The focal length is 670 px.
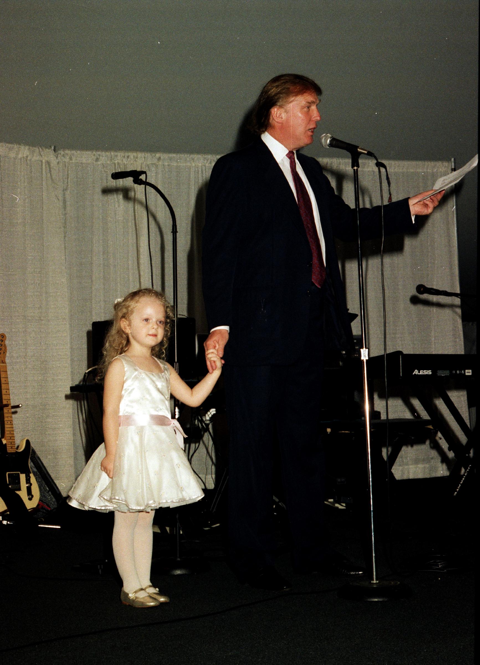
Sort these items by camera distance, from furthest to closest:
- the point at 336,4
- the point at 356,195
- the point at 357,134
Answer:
the point at 357,134 > the point at 336,4 > the point at 356,195

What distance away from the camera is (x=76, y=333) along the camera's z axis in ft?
16.2

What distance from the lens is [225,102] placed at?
4312 millimetres

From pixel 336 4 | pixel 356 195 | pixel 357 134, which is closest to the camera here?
pixel 356 195

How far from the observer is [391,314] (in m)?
5.38

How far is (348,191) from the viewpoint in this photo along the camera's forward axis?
5.38 m

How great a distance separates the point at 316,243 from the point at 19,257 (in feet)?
10.2

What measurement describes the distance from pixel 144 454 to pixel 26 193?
3357mm

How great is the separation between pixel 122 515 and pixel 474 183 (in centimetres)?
422

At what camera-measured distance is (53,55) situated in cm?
365

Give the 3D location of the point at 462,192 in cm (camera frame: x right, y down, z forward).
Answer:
(187, -118, 564)

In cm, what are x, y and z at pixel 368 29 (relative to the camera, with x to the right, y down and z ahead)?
(66, -156, 345)

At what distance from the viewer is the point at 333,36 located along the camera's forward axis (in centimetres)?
353

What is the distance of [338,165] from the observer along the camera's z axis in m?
5.38

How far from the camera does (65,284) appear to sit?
4.89 metres

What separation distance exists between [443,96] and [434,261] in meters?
1.58

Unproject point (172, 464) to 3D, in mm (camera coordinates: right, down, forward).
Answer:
(-210, 408, 2078)

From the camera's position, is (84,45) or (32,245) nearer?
(84,45)

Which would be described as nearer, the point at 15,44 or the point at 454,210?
the point at 15,44

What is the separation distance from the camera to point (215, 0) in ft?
10.6

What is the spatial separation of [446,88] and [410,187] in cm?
140

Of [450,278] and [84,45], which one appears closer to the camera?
[84,45]

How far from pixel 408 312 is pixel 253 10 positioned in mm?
2835
